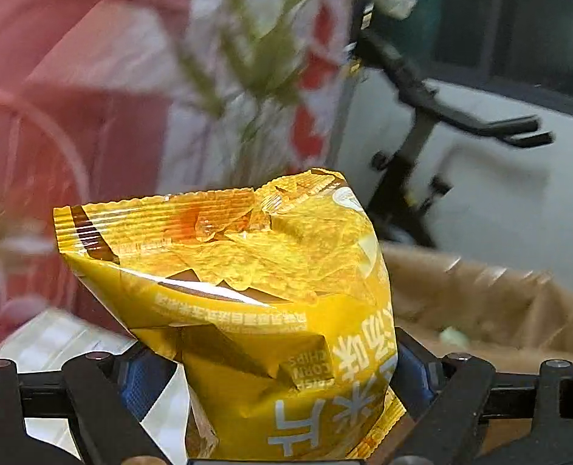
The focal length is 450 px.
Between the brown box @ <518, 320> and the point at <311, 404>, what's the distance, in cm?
42

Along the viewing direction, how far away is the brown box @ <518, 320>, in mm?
437

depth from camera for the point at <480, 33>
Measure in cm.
131

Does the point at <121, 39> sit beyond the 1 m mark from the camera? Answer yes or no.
No.

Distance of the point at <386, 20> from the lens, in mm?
1446

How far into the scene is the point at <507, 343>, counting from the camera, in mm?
440

